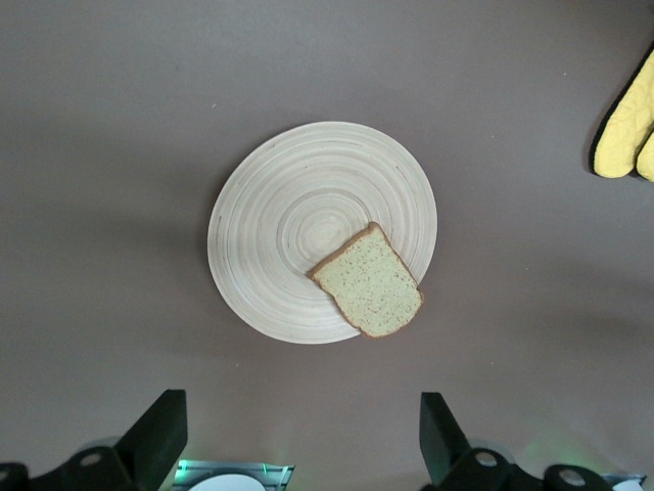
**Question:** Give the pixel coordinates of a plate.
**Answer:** (296,215)

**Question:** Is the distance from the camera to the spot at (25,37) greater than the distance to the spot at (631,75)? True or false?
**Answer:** False

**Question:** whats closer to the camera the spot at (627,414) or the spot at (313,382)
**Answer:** The spot at (313,382)

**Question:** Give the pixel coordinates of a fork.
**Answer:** Fork not found

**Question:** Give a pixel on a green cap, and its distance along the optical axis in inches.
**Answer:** No green cap visible

